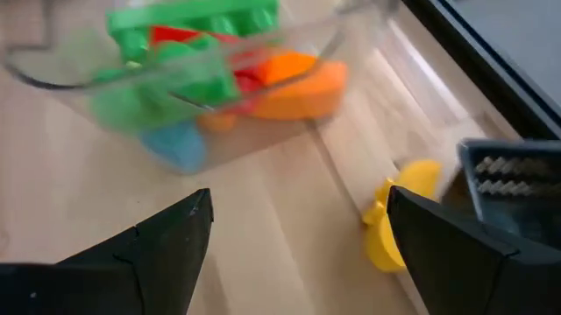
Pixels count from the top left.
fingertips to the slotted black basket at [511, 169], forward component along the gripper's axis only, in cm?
4.3 cm.

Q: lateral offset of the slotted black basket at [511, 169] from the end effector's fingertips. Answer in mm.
115 mm to the right.

